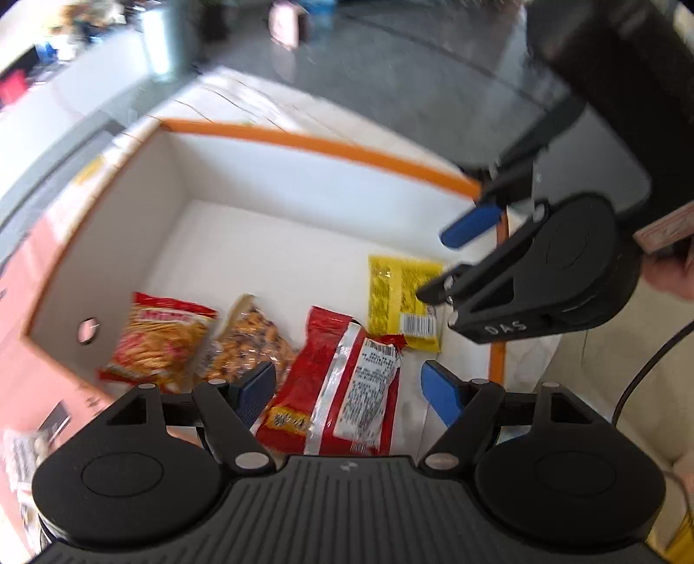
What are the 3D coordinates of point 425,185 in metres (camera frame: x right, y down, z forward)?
(0.060, -0.081, 0.237)

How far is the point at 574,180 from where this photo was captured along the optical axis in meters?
0.093

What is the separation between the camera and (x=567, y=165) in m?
0.100

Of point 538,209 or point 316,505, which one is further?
point 538,209

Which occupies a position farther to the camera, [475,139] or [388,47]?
[388,47]

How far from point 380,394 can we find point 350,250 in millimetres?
140

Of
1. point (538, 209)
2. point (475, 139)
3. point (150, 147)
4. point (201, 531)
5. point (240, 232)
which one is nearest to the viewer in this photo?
point (201, 531)

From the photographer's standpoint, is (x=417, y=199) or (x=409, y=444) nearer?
(x=409, y=444)

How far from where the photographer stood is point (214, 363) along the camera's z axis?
0.736 feet

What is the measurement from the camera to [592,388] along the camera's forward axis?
10.32 inches

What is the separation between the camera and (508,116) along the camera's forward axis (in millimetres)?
1232

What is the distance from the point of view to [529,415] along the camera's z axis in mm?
82

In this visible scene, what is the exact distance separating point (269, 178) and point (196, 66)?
4.735ft

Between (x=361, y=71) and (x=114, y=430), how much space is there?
5.094 feet

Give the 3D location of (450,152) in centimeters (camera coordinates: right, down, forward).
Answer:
(36.3, -48.3, 103.3)

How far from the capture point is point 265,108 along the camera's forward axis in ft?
1.272

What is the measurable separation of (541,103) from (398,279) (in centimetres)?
189.0

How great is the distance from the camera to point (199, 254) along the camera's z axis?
0.277 meters

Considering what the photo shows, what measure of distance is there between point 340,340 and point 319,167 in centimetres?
13.9

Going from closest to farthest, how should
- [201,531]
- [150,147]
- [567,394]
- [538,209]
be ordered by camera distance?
[201,531] → [567,394] → [538,209] → [150,147]

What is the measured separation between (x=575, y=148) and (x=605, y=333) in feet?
1.017

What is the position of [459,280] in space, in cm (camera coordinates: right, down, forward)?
(5.4, -0.4, 15.0)

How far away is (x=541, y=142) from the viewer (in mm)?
130
